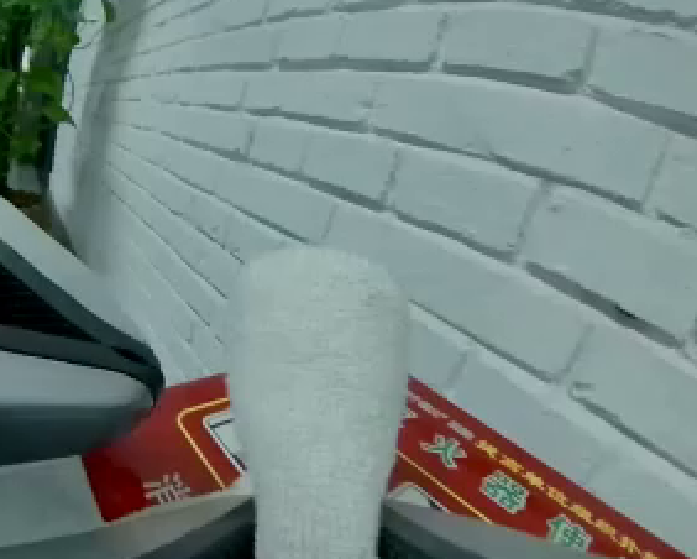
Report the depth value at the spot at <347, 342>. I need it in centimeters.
9.8cm.
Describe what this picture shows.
A white fuzzy object is held up close to the camera in front of a white brick wall, with a red sign bearing Chinese characters below and green leaves at the upper left.
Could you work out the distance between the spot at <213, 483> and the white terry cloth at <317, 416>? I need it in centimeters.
7.6cm.
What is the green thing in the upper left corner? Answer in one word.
Plant
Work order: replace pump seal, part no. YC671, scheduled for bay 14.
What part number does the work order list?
YC671
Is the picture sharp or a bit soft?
It is a bit soft and slightly blurry.
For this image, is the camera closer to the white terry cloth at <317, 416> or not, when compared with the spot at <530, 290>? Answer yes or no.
Yes.
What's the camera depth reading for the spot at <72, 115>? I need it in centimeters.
154.8cm.
